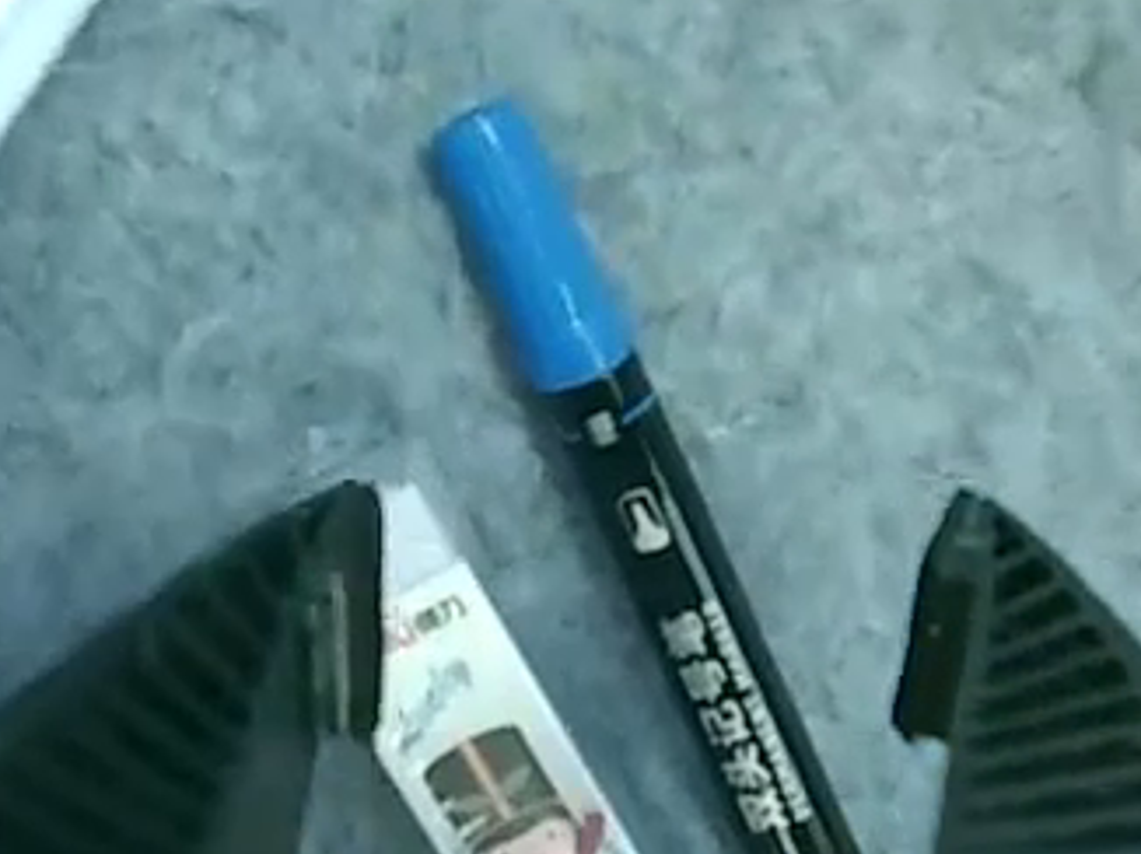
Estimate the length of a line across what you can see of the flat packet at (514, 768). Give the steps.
Real size ≈ 1.6 cm
Opposite edges: (420, 826), (567, 737)
Size in the image = √((567 - 420)² + (826 - 737)²) = 172 px
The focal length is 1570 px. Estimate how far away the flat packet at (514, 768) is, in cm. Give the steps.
Distance = focal length · real size / size in the image = 1570 · 1.6 / 172 = 14.6 cm
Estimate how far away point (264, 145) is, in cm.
14.6
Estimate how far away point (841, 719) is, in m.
0.160
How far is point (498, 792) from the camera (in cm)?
14.3
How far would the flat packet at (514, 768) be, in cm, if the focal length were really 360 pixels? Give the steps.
Distance = focal length · real size / size in the image = 360 · 1.6 / 172 = 3.3 cm
